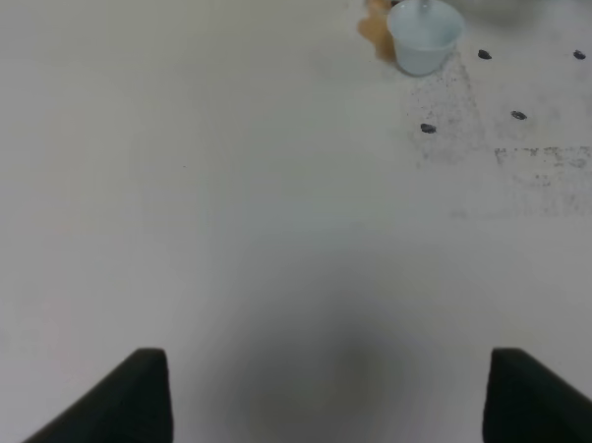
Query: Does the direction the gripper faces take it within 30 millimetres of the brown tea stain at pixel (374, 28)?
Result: No.
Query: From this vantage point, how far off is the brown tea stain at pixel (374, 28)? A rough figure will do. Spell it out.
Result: Five hundred seven millimetres.
